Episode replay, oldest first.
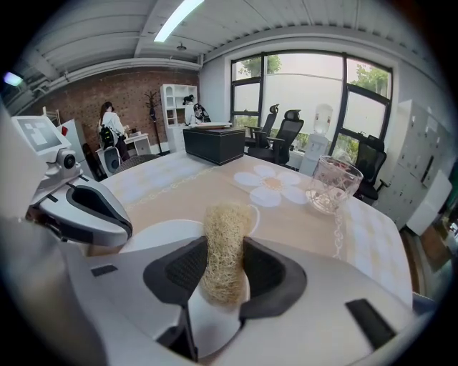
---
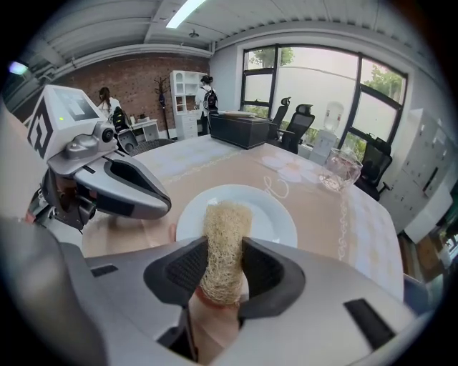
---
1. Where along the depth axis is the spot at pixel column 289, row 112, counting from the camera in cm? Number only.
185
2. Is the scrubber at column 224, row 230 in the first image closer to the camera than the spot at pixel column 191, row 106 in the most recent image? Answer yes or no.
Yes.
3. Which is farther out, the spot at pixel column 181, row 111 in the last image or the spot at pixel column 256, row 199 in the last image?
spot at pixel column 181, row 111 in the last image
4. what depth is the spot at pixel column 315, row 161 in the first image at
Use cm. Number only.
143
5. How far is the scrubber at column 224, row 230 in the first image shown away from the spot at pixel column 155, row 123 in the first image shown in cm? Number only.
317
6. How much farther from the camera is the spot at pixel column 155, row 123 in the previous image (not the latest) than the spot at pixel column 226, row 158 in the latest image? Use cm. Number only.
188
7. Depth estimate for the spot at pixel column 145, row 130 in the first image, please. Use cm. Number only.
215
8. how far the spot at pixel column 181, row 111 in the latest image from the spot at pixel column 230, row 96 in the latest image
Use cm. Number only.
133
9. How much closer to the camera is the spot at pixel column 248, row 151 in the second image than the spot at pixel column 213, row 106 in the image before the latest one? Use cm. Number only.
228
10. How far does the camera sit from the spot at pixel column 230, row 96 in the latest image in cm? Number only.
237
